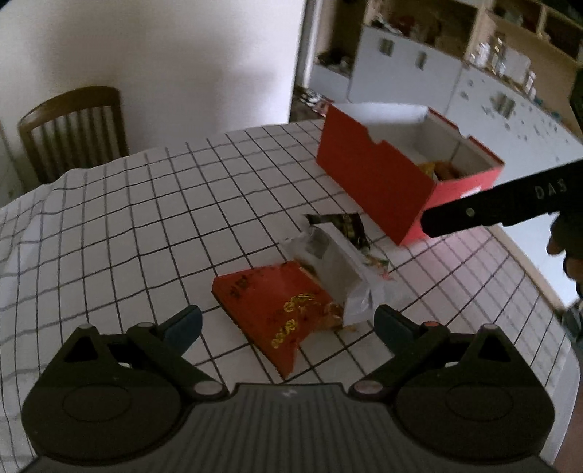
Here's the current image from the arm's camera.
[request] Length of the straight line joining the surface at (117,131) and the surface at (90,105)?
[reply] About 15.1cm
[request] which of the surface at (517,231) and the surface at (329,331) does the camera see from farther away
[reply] The surface at (517,231)
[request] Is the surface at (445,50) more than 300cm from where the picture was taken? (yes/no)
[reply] No
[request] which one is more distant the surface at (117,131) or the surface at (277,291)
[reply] The surface at (117,131)
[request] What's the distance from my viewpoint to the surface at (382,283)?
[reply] About 22.7cm
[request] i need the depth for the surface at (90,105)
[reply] About 64.7cm
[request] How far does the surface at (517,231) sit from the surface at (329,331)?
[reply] About 192.8cm
